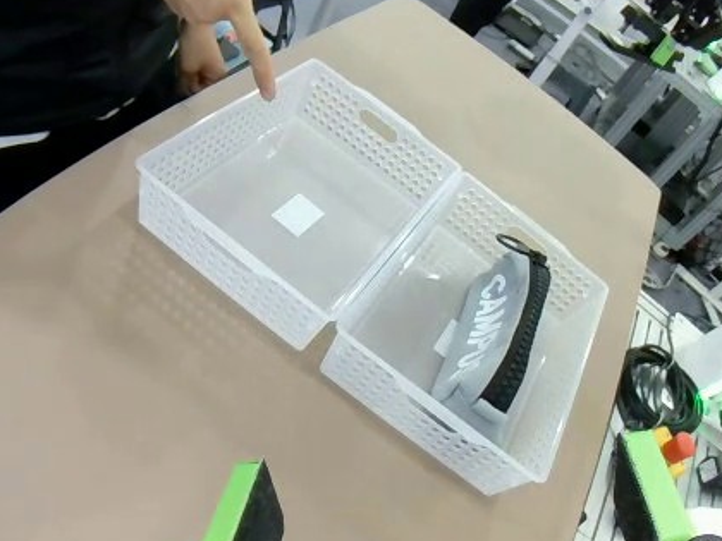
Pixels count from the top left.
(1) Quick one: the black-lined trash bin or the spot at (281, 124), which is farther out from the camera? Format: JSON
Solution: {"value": null}
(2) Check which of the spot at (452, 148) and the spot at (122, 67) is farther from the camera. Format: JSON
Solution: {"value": "spot at (452, 148)"}
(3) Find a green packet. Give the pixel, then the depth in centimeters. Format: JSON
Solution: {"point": null, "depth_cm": null}
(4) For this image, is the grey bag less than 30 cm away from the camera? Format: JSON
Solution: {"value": false}
